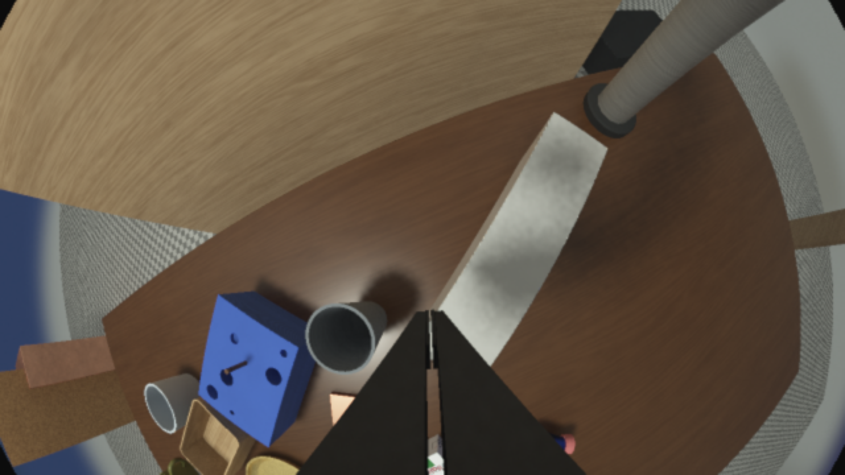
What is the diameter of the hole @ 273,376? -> about 0.023 m
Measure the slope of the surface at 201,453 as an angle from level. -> about 90 deg
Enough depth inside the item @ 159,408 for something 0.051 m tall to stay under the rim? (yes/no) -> yes
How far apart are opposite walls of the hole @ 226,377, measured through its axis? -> about 0.024 m
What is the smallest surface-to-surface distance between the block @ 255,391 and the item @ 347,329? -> about 0.032 m
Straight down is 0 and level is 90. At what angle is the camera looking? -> about 7 deg
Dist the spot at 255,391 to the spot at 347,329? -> about 0.144 m
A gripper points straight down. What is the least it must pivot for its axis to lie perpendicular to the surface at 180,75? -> about 90 deg
